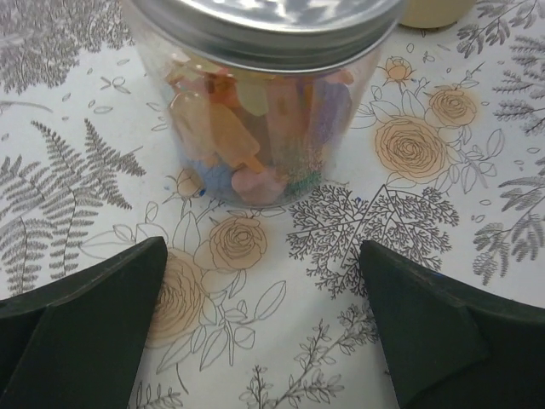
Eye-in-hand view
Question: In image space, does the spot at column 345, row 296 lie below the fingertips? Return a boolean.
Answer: True

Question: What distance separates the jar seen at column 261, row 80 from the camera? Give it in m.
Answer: ~0.087 metres

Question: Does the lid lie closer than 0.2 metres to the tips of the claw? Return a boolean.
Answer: True

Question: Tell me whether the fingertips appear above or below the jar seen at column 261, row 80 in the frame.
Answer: Below

